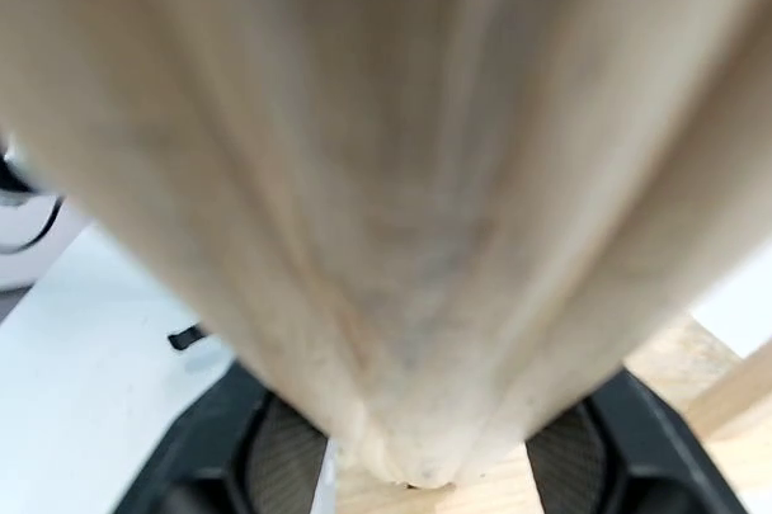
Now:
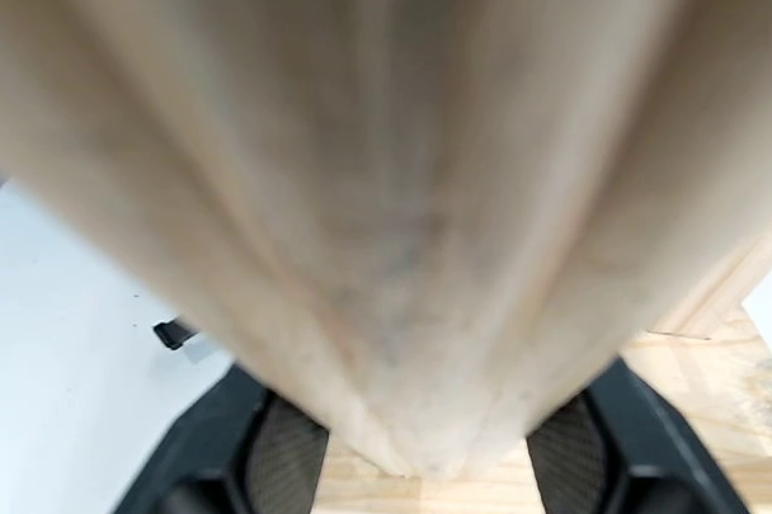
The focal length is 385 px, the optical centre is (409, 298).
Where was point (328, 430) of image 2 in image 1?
on the gripper
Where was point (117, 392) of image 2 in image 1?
[109, 482]
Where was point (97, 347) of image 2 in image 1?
[90, 445]
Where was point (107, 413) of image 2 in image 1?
[100, 501]
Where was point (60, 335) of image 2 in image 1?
[56, 440]
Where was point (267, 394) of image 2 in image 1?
on the gripper
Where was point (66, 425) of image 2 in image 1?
out of view
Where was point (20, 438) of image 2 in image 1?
out of view
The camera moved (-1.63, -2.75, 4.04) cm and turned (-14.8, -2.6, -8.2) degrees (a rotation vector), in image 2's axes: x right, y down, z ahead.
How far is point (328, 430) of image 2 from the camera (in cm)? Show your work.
In image 1: it moves with the camera, so can't triangulate
Depth ~ 8.5 cm
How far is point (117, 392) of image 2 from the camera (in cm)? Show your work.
In image 1: (109, 482)
Lens distortion: small
With the camera's turn undone = (109, 482) rotated by (14.8, 2.6, 8.2) degrees = (141, 330)
Shift in y = 330 - 392 = -62 px
Pixels from centre = 330 - 298 = 32 px
Depth = (focal length * move down - pixels from centre * move ahead) / shift = (385 * (-2.75) - 32 * 4.04) / (-62) = (-1058.75 - 129.28) / (-62) = -1188.03 / (-62) = 19.2 cm
